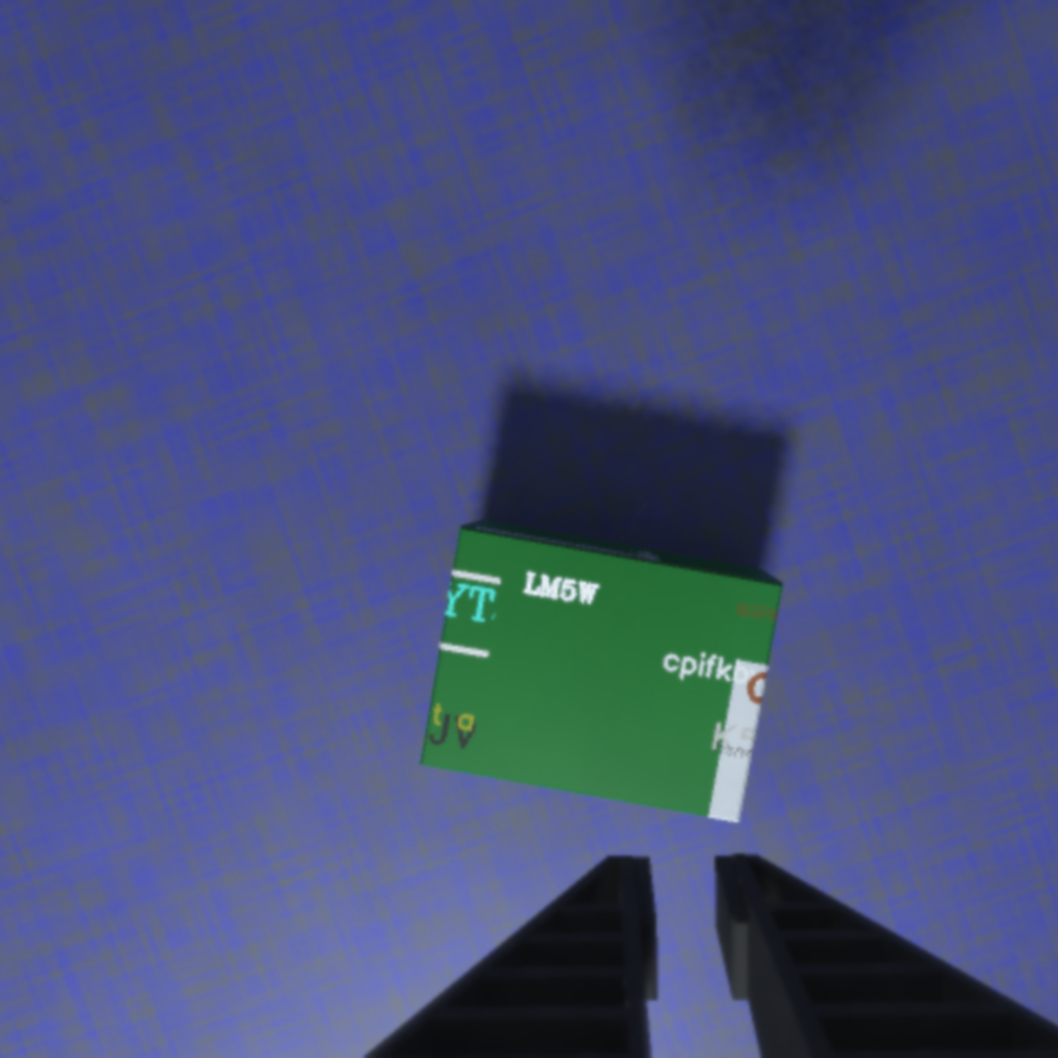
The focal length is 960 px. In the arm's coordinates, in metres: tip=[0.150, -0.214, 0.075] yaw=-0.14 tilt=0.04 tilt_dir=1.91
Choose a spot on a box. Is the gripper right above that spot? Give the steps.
Box: pixel (600, 668)
Where the gripper would land: (656, 720)
Gap right in the image ~ -0.013 m
Gap up in the image ~ 0.012 m
Image right, in the arm's axes = (cos(yaw), sin(yaw)) = (cos(-0.14), sin(-0.14)) = (0.990, -0.140)
Image up, in the arm's axes = (-sin(yaw), cos(yaw)) = (0.140, 0.990)
Move = gap right * image right + gap up * image up = -0.013 * (0.990, -0.140) + 0.012 * (0.140, 0.990) = (-0.011, 0.014) m
New position = tip + move = (0.150, -0.214) + (-0.011, 0.014) = (0.139, -0.200) m
Length of the move = sqrt((-0.011)**2 + 0.014**2) = 0.018 m
Lined up (within 0.02 m)? 0.018 < 0.02, so yes
